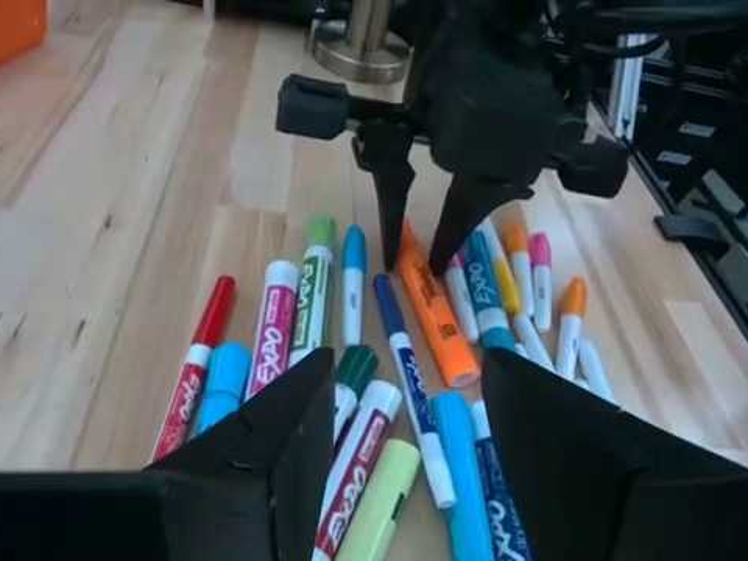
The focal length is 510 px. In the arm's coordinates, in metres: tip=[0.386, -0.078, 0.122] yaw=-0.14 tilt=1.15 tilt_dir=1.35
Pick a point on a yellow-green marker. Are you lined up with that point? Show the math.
Yellow-green marker: at (381, 521)
Where the gripper would land if lowered vertically: below the picture
Gap right in the picture ≈ 0.014 m
Gap up in the picture ≈ 0.012 m
Picture right, in the arm's axes = (cos(yaw), sin(yaw)) = (cos(-0.14), sin(-0.14)) = (0.990, -0.140)
Picture up, in the arm's axes = (-sin(yaw), cos(yaw)) = (0.140, 0.990)
Move = gap right * picture right + gap up * picture up = 0.014 * (0.990, -0.140) + 0.012 * (0.140, 0.990) = (0.016, 0.010) m
Target = tip + move = (0.386, -0.078) + (0.016, 0.010) = (0.402, -0.068) m
Length of the move = sqrt(0.016^2 + 0.010^2) = 0.019 m
Lined up (within 0.02 m)? 0.019 < 0.02, so yes
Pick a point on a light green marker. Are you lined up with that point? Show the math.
Light green marker: at (310, 329)
Where the gripper would land if lowered vertically: below the picture
Gap right in the picture ≈ -0.021 m
Gap up in the picture ≈ 0.099 m
Picture right, in the arm's axes = (cos(yaw), sin(yaw)) = (cos(-0.14), sin(-0.14)) = (0.990, -0.140)
Picture up, in the arm's axes = (-sin(yaw), cos(yaw)) = (0.140, 0.990)
Move = gap right * picture right + gap up * picture up = -0.021 * (0.990, -0.140) + 0.099 * (0.140, 0.990) = (-0.007, 0.101) m
Target = tip + move = (0.386, -0.078) + (-0.007, 0.101) = (0.379, 0.023) m
Length of the move = sqrt((-0.007)^2 + 0.101^2) = 0.101 m
Lined up (within 0.02 m)? 0.101 >= 0.02, so no
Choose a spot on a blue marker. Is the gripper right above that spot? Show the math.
Blue marker: at (432, 452)
Where the gripper would land if lowered vertically: below the picture
Gap right in the picture ≈ 0.038 m
Gap up in the picture ≈ 0.043 m
Picture right, in the arm's axes = (cos(yaw), sin(yaw)) = (cos(-0.14), sin(-0.14)) = (0.990, -0.140)
Picture up, in the arm's axes = (-sin(yaw), cos(yaw)) = (0.140, 0.990)
Move = gap right * picture right + gap up * picture up = 0.038 * (0.990, -0.140) + 0.043 * (0.140, 0.990) = (0.044, 0.037) m
Target = tip + move = (0.386, -0.078) + (0.044, 0.037) = (0.430, -0.041) m
Length of the move = sqrt(0.044^2 + 0.037^2) = 0.057 m
Lined up (within 0.02 m)? 0.057 >= 0.02, so no
